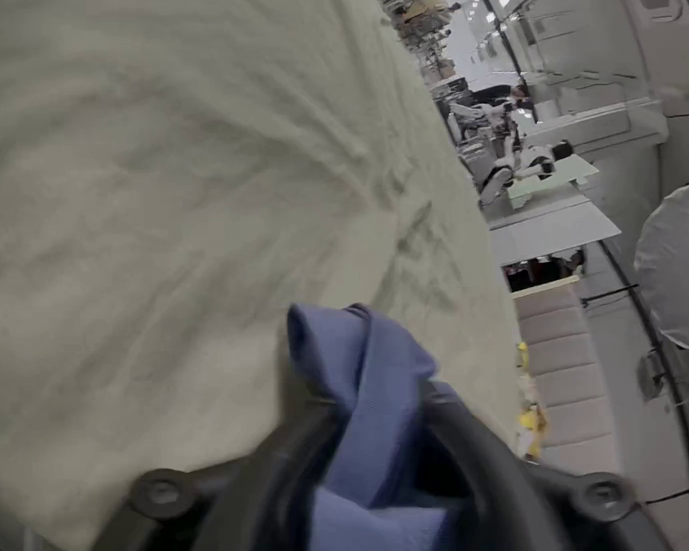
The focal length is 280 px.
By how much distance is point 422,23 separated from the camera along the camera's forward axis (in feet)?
13.41

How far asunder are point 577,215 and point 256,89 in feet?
12.26

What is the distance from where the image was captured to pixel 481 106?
123.70 inches

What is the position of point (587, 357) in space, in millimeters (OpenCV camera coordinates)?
(942, 350, 820)

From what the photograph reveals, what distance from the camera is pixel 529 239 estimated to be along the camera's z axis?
276.8 centimetres

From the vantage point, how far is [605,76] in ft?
11.87

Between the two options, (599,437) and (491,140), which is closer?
(599,437)

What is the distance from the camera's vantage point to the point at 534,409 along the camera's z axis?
2.495 feet

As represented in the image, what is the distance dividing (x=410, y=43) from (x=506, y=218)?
4373 mm

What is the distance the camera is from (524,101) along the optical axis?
2916 mm

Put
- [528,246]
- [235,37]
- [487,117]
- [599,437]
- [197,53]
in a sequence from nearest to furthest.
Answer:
[197,53] < [235,37] < [599,437] < [528,246] < [487,117]

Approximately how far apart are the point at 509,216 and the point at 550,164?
1.29m

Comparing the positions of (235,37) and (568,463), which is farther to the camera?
(568,463)

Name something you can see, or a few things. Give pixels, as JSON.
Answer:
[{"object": "shirt", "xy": [373, 392]}]

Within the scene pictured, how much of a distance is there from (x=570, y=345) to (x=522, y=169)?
219.5cm

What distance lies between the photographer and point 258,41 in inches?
6.93

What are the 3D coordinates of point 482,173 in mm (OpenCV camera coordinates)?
(1557, -1165, 2837)

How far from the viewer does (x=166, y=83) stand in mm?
114
